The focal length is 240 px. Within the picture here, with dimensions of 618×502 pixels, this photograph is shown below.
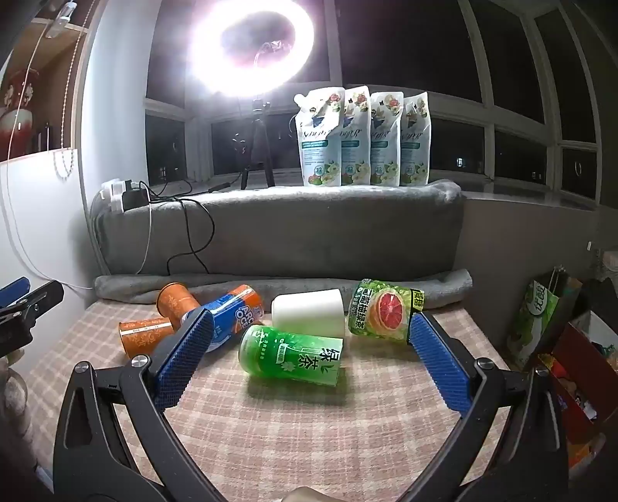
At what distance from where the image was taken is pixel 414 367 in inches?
10.26

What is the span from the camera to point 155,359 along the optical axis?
0.209 ft

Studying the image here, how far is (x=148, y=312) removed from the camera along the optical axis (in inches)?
15.03

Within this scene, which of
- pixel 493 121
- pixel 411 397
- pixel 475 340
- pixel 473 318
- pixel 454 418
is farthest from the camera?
pixel 493 121

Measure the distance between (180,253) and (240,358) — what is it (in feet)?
0.911

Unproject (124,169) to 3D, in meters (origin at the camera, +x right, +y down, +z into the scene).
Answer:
(-0.589, -0.236, 0.556)

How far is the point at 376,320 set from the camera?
0.934ft

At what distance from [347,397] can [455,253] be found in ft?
1.100

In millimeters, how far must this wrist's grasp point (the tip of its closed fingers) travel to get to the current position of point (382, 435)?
179

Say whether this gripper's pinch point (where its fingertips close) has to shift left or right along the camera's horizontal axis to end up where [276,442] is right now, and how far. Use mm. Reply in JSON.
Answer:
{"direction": "left", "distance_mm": 35}

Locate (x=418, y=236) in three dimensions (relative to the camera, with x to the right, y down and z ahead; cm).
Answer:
(19.1, -1.3, 39.4)

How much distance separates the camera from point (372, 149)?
0.472m

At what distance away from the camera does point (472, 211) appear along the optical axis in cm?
37.5

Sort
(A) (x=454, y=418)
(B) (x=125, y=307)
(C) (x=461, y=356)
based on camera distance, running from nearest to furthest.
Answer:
(C) (x=461, y=356)
(A) (x=454, y=418)
(B) (x=125, y=307)

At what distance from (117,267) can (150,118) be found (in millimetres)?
635

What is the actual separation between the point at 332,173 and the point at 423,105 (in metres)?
0.265

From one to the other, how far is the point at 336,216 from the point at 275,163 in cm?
85.8

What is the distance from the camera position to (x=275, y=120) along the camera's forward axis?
105.0cm

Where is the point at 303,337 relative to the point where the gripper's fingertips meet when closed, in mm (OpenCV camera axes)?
(-10, 71, 130)

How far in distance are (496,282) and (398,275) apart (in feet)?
0.871

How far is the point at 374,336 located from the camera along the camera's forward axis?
295 millimetres

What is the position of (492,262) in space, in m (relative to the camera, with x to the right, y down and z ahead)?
(0.395, 0.041, 0.405)

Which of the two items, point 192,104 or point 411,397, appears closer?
point 411,397

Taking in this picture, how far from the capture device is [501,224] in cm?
37.9

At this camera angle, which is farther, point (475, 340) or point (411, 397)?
point (475, 340)

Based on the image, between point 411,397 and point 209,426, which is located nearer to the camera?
point 209,426

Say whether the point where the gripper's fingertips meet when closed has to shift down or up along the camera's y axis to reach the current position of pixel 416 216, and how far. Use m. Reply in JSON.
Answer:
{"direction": "up", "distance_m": 0.084}
